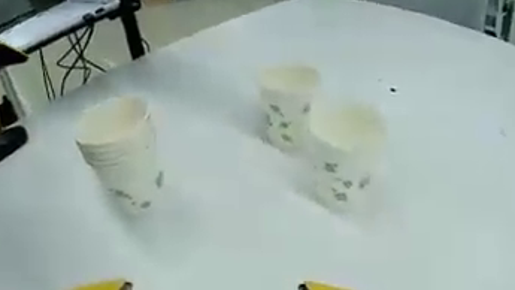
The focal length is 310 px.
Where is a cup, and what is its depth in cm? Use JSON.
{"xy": [288, 85], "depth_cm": 33.1}
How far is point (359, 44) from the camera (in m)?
0.626
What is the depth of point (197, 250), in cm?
26.9
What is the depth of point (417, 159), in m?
0.318
